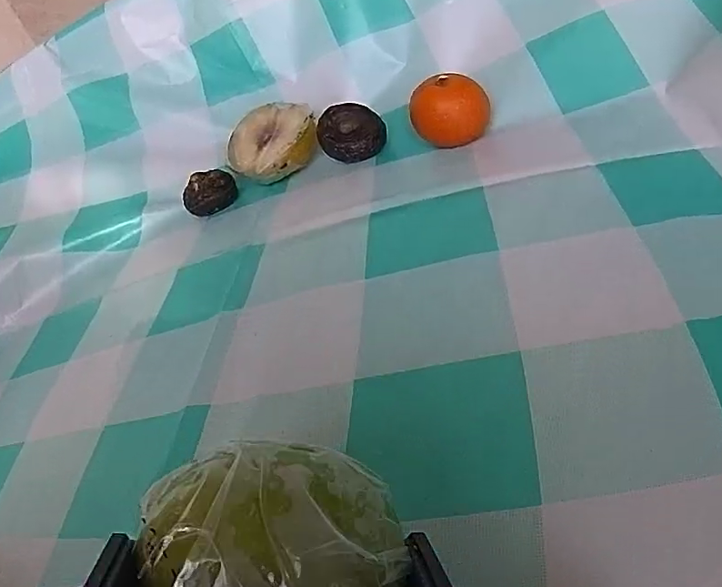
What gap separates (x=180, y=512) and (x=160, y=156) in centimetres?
35.9

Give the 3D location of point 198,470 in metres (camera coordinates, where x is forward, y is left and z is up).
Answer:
(0.104, 0.032, -0.035)

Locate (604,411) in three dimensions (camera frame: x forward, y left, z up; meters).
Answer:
(0.147, -0.070, -0.030)

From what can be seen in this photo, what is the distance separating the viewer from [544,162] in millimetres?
266

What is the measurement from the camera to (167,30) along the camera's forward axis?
0.388m

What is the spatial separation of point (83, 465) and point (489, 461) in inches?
6.41

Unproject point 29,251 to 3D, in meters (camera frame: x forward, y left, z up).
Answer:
(0.354, 0.235, 0.040)

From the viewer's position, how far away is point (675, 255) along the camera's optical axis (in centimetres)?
18.7

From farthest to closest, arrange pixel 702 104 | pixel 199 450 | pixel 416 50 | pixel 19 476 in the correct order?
pixel 416 50
pixel 702 104
pixel 19 476
pixel 199 450

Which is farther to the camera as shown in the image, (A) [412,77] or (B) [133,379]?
(A) [412,77]

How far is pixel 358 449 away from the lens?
16.6cm

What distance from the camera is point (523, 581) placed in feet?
0.381

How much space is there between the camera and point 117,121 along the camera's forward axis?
0.407 metres

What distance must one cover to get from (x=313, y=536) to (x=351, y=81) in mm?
334

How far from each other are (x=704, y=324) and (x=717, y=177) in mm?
101

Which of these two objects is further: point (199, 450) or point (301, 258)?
point (301, 258)

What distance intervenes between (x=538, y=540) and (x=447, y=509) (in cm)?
2.7

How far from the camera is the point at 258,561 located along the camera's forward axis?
0.086 metres

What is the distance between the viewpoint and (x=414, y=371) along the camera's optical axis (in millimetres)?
184

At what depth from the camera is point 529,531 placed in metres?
0.126

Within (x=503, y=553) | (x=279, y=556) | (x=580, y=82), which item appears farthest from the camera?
(x=580, y=82)

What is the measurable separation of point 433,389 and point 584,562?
0.246 ft

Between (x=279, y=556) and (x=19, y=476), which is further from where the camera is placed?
(x=19, y=476)
